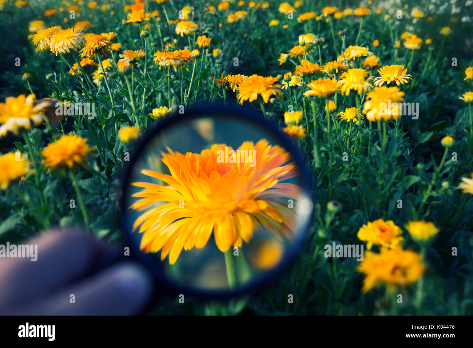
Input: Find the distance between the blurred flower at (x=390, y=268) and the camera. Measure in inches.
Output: approximately 16.3 in
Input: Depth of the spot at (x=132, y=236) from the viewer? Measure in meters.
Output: approximately 0.535 m
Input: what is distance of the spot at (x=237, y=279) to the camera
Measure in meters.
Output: approximately 0.503 m
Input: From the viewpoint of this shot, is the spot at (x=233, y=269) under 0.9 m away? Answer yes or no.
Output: yes
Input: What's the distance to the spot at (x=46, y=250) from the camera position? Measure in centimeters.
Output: approximately 44.0 cm
